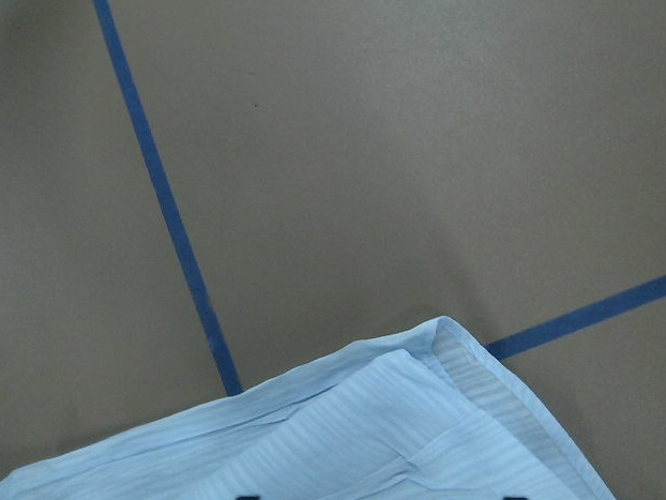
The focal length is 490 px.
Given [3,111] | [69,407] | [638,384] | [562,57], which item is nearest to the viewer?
[638,384]

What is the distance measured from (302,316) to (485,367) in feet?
0.334

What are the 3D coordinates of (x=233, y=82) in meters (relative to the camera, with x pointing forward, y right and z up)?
(0.308, -0.062, 0.104)

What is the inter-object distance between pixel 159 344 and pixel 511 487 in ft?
0.675

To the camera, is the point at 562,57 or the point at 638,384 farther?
the point at 562,57

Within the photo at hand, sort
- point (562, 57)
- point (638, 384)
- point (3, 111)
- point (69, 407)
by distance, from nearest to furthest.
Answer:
point (638, 384)
point (562, 57)
point (69, 407)
point (3, 111)

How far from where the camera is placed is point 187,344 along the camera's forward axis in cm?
29.0

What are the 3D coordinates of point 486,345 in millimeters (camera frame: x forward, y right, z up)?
(259, 80, -50)

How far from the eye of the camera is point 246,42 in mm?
309

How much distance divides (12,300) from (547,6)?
370mm

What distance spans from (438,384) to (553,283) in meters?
0.080

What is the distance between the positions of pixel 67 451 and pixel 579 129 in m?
0.346

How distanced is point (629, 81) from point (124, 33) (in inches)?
12.08

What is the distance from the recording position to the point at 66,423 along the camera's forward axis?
0.979 feet

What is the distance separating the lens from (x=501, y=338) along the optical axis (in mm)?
258

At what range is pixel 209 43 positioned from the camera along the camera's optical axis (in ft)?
1.029

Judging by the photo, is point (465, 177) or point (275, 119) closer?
point (465, 177)

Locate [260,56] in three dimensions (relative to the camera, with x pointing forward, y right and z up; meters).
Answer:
(0.307, -0.045, 0.120)

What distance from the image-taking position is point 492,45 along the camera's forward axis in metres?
0.281

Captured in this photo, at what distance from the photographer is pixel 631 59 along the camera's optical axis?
0.265m

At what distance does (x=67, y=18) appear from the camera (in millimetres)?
337

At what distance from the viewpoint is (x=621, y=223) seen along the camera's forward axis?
25.5 centimetres

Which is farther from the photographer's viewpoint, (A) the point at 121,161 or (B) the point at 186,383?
(A) the point at 121,161
